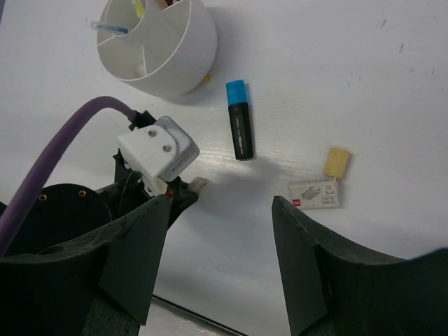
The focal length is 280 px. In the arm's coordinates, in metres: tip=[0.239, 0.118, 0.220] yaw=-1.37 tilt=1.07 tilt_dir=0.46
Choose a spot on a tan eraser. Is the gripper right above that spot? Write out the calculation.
Tan eraser: at (336, 161)
Where the gripper would land: (296, 203)
Offset right in the picture ~ 0.048 m
Offset up in the picture ~ 0.047 m
Picture right, in the arm's axes = (cos(yaw), sin(yaw)) = (cos(-1.37), sin(-1.37)) = (0.199, -0.980)
Picture up, in the arm's axes = (-sin(yaw), cos(yaw)) = (0.980, 0.199)
Move = offset right * picture right + offset up * picture up = 0.048 * (0.199, -0.980) + 0.047 * (0.980, 0.199) = (0.056, -0.038) m
New position = tip + move = (0.239, 0.118) + (0.056, -0.038) = (0.295, 0.080) m
Distance to move = sqrt(0.056**2 + (-0.038)**2) = 0.068 m
Lined up (within 0.02 m)? 0.068 >= 0.02, so no
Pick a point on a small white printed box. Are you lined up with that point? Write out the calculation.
Small white printed box: at (315, 194)
Where the gripper would land: (296, 203)
Offset right in the picture ~ 0.026 m
Offset up in the picture ~ 0.010 m
Picture right, in the arm's axes = (cos(yaw), sin(yaw)) = (cos(-1.37), sin(-1.37)) = (0.199, -0.980)
Picture up, in the arm's axes = (-sin(yaw), cos(yaw)) = (0.980, 0.199)
Move = offset right * picture right + offset up * picture up = 0.026 * (0.199, -0.980) + 0.010 * (0.980, 0.199) = (0.015, -0.023) m
New position = tip + move = (0.239, 0.118) + (0.015, -0.023) = (0.254, 0.095) m
Distance to move = sqrt(0.015**2 + (-0.023)**2) = 0.027 m
Lined up (within 0.02 m)? 0.027 >= 0.02, so no
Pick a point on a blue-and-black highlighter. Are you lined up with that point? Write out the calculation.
Blue-and-black highlighter: at (239, 121)
Where the gripper would land: (296, 203)
Offset right in the picture ~ -0.066 m
Offset up in the picture ~ 0.104 m
Picture right, in the arm's axes = (cos(yaw), sin(yaw)) = (cos(-1.37), sin(-1.37)) = (0.199, -0.980)
Picture up, in the arm's axes = (-sin(yaw), cos(yaw)) = (0.980, 0.199)
Move = offset right * picture right + offset up * picture up = -0.066 * (0.199, -0.980) + 0.104 * (0.980, 0.199) = (0.089, 0.085) m
New position = tip + move = (0.239, 0.118) + (0.089, 0.085) = (0.328, 0.203) m
Distance to move = sqrt(0.089**2 + 0.085**2) = 0.123 m
Lined up (within 0.02 m)? 0.123 >= 0.02, so no
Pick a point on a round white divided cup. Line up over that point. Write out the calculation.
Round white divided cup: at (157, 45)
Where the gripper would land: (296, 203)
Offset right in the picture ~ -0.147 m
Offset up in the picture ~ 0.192 m
Picture right, in the arm's axes = (cos(yaw), sin(yaw)) = (cos(-1.37), sin(-1.37)) = (0.199, -0.980)
Picture up, in the arm's axes = (-sin(yaw), cos(yaw)) = (0.980, 0.199)
Move = offset right * picture right + offset up * picture up = -0.147 * (0.199, -0.980) + 0.192 * (0.980, 0.199) = (0.159, 0.182) m
New position = tip + move = (0.239, 0.118) + (0.159, 0.182) = (0.398, 0.300) m
Distance to move = sqrt(0.159**2 + 0.182**2) = 0.242 m
Lined up already (within 0.02 m)? 0.242 >= 0.02, so no
